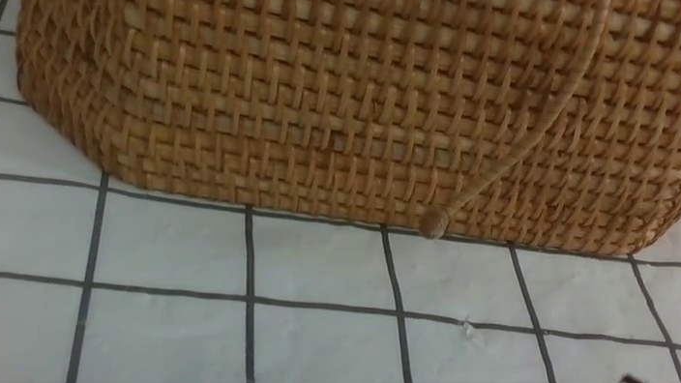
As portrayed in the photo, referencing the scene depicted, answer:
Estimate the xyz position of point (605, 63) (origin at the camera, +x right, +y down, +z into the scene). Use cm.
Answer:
(7.7, -3.7, 26.1)

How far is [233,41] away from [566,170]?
0.118m

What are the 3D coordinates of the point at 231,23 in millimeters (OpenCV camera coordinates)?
(-31, -48, 250)

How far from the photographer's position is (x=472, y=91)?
267 millimetres

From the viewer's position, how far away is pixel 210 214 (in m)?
0.300

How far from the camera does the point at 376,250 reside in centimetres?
31.0

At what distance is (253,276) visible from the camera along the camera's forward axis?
28.5 centimetres

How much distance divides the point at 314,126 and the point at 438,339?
8.1 centimetres

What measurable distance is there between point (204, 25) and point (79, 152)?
3.25 inches

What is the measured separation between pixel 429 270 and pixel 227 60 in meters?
0.106

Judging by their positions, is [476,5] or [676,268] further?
[676,268]

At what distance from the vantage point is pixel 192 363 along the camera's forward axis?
9.94 inches

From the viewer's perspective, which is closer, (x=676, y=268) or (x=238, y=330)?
(x=238, y=330)

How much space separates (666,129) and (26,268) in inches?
8.00

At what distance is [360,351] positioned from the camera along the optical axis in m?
0.273

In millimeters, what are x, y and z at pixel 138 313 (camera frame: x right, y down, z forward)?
(-61, 37, 261)

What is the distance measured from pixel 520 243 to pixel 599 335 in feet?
0.144

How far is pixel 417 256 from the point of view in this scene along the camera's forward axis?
313 mm

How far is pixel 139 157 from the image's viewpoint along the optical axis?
0.287m

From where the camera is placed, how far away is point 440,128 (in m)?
0.278
